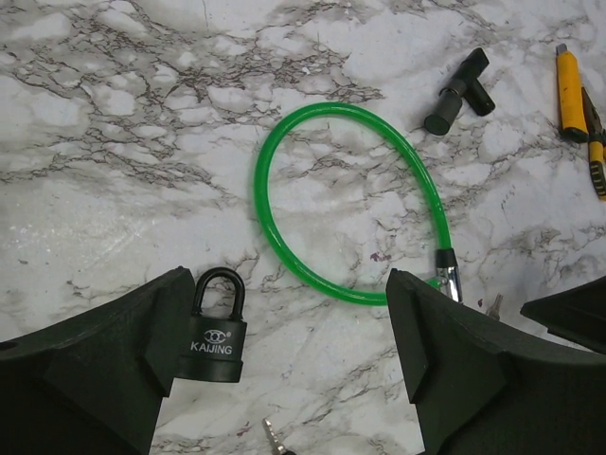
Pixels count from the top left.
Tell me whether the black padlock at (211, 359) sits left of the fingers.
yes
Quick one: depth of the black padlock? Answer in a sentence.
It's 28 cm away.
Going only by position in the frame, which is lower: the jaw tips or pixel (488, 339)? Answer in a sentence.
Pixel (488, 339) is lower in the frame.
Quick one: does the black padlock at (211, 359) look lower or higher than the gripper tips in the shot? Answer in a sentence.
The black padlock at (211, 359) is lower in the shot.
